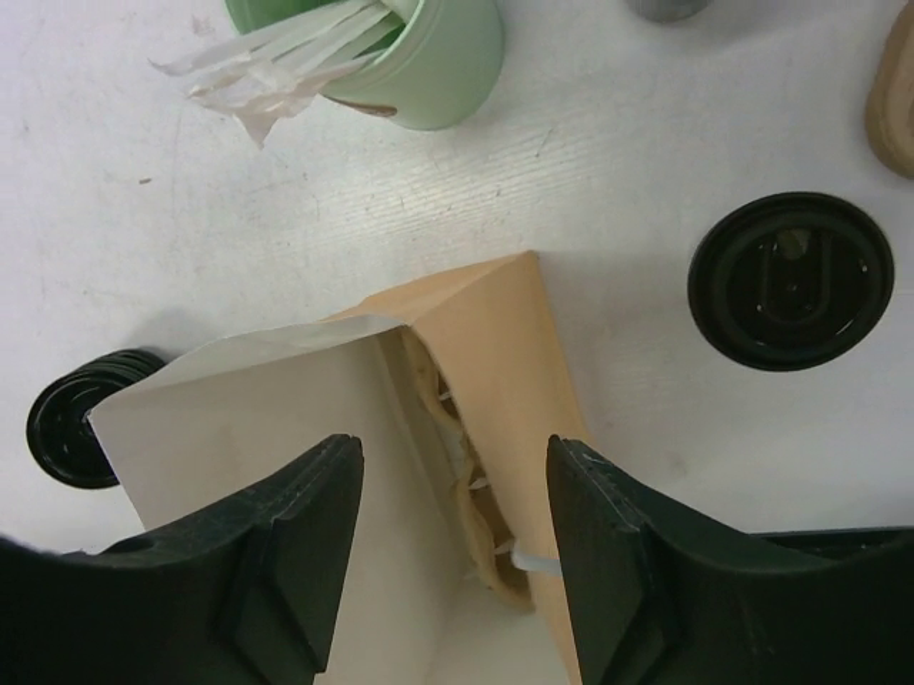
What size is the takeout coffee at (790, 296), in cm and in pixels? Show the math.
True span ≈ 8.6 cm
Endpoints: (790, 193), (790, 370)
Span in pixels = 370 - 193 = 177 px
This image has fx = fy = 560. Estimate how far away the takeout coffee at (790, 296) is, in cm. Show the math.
Distance from the camera = focal length · true span / span in pixels = 560 · 8.6 / 177 = 27.2 cm
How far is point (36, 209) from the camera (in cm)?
49.3
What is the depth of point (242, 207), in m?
0.444
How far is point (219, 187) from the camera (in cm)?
44.5
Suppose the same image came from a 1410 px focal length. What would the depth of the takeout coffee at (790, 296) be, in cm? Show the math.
Distance from the camera = focal length · true span / span in pixels = 1410 · 8.6 / 177 = 68.5 cm
